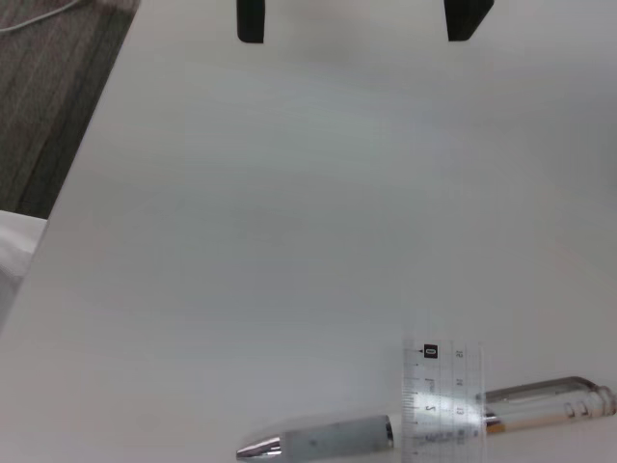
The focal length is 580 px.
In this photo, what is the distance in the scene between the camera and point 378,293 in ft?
0.78

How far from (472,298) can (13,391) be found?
0.18m

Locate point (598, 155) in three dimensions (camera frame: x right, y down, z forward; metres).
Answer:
(0.127, -0.035, 0.265)

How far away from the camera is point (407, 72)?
282 mm

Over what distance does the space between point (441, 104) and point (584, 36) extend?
0.282 ft

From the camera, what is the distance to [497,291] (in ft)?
0.78

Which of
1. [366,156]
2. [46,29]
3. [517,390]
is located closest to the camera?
[517,390]

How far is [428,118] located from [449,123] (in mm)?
10

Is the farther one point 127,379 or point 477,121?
point 477,121

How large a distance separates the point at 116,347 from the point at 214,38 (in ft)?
0.51

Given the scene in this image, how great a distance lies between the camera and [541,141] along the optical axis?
0.879ft

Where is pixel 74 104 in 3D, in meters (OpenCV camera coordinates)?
(-0.478, -0.255, 1.173)

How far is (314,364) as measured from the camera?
0.23 meters

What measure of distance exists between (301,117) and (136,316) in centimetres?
11.5

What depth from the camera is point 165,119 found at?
269 mm

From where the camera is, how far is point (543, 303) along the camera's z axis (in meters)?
0.24

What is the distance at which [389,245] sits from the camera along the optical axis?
24.6 cm

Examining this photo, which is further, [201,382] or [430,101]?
[430,101]

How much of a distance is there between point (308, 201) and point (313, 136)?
33mm

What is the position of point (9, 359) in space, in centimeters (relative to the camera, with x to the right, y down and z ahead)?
(-11.7, 4.8, 22.6)

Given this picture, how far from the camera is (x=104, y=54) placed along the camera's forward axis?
1220 millimetres

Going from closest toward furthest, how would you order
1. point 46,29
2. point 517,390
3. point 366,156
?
point 517,390, point 366,156, point 46,29

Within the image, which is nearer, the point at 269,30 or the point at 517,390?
the point at 517,390
